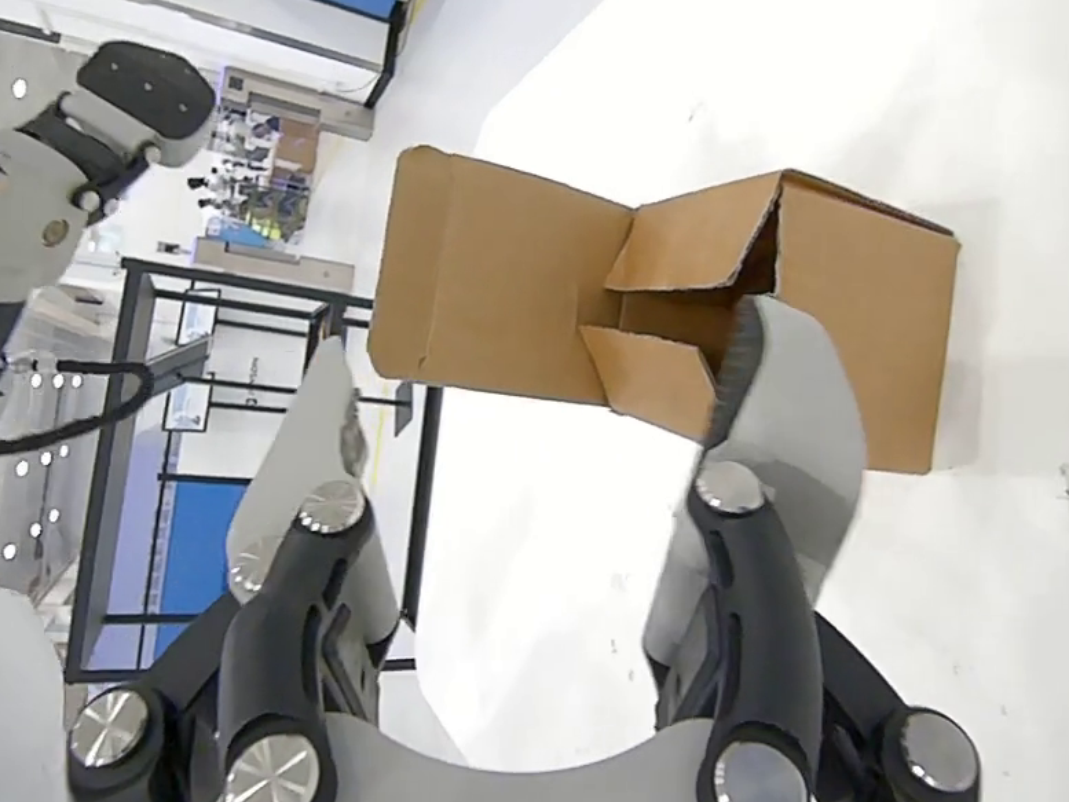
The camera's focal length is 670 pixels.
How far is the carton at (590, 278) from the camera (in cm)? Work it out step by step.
Actual size ~ 19.3 cm
Opposite edges: (385, 244), (946, 339)
Size in pixels = sqrt((946 - 385)**2 + (339 - 244)**2) = 569 px
Depth = focal length * actual size / size in pixels = 670 * 19.3 / 569 = 22.7 cm
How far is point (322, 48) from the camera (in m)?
4.28
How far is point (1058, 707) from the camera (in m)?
0.17
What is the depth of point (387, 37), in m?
4.41
